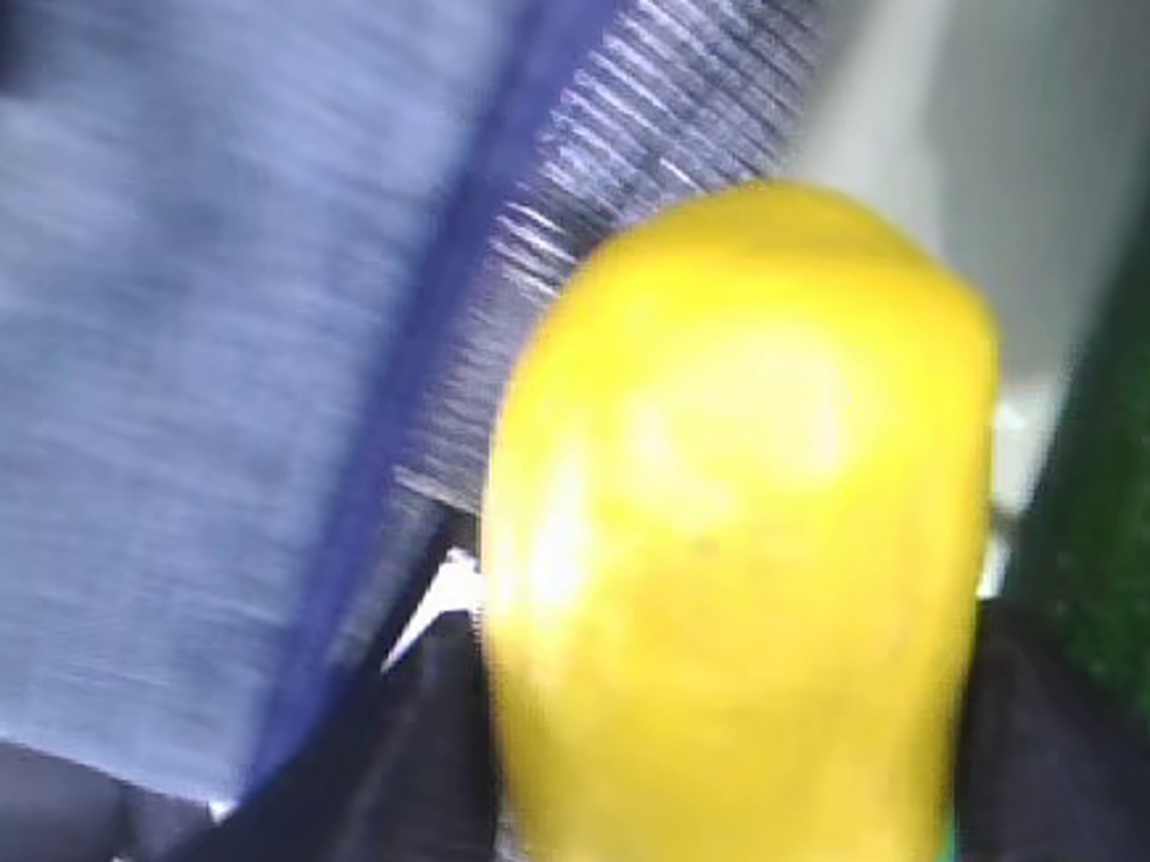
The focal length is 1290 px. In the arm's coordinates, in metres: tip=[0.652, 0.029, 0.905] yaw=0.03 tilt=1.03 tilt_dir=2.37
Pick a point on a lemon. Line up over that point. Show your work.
Lemon: at (736, 588)
Going straight down, the gripper lands at: (712, 692)
Offset right in the image: about 0.016 m
Offset up in the image: about 0.008 m
Image right, in the arm's axes = (cos(yaw), sin(yaw)) = (cos(0.03), sin(0.03)) = (1.000, 0.030)
Image up, in the arm's axes = (-sin(yaw), cos(yaw)) = (-0.030, 1.000)
Move = offset right * image right + offset up * image up = 0.016 * (1.000, 0.030) + 0.008 * (-0.030, 1.000) = (0.016, 0.008) m
Goal = tip + move = (0.652, 0.029) + (0.016, 0.008) = (0.668, 0.037) m
Length of the move = sqrt(0.016^2 + 0.008^2) = 0.018 m
Lined up before moving (within 0.02 m)? 0.018 < 0.02, so yes
